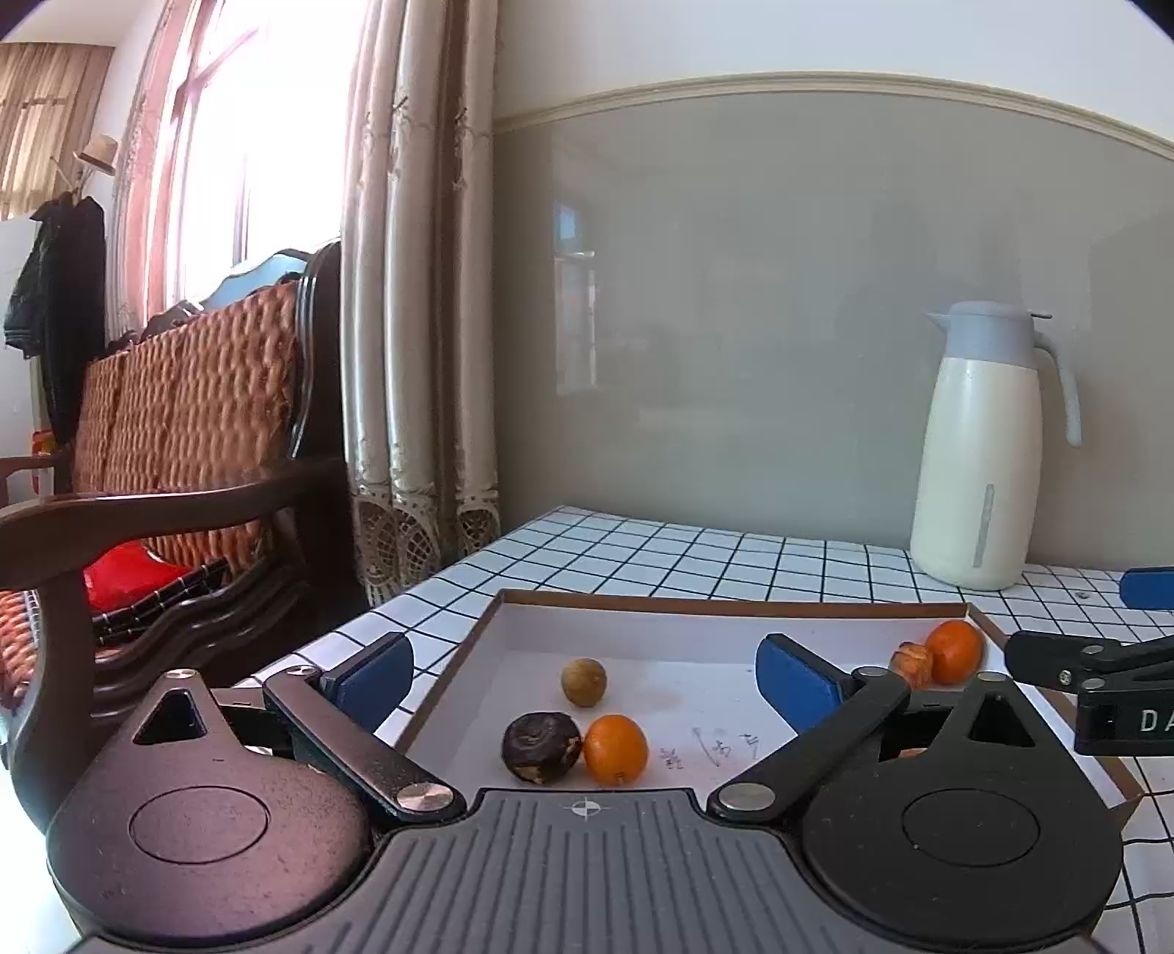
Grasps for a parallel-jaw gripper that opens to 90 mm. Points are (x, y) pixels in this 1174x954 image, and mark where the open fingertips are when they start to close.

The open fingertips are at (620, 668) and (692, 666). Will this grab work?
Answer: No

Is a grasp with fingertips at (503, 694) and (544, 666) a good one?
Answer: No

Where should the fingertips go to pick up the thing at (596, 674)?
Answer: [[539, 698], [628, 693]]

